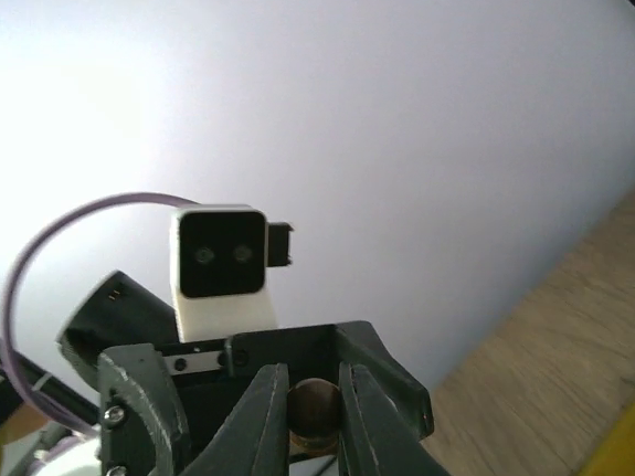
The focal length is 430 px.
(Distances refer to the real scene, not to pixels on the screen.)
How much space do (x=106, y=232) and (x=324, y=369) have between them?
0.544 metres

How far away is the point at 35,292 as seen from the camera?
2.142ft

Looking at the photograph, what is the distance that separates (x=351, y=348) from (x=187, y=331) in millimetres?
76

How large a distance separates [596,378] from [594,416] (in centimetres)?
4.3

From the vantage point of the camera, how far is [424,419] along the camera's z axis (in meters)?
0.145

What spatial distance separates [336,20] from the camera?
597 millimetres

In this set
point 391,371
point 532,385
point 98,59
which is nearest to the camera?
point 391,371

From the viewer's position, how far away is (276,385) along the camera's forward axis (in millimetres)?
79

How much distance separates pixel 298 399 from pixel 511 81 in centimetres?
66.9

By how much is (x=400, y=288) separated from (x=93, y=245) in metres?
0.478

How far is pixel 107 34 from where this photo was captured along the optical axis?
1.907 feet

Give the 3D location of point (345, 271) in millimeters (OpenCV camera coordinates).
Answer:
(42, 52, 675)

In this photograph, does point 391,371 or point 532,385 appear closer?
point 391,371

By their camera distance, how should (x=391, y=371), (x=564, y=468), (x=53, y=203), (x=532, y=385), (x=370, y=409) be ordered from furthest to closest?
1. (x=53, y=203)
2. (x=532, y=385)
3. (x=564, y=468)
4. (x=391, y=371)
5. (x=370, y=409)

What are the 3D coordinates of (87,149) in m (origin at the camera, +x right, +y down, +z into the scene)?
(-0.334, -0.128, 0.612)

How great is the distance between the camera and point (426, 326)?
701mm

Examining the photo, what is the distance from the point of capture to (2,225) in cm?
63.1

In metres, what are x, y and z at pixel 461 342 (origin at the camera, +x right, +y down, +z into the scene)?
(0.234, 0.171, 0.709)

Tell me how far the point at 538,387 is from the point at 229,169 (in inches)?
19.25

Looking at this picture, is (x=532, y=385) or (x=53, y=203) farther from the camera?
(x=53, y=203)

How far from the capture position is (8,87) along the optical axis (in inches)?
23.19

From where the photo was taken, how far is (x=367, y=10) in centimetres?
59.7

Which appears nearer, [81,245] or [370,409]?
[370,409]
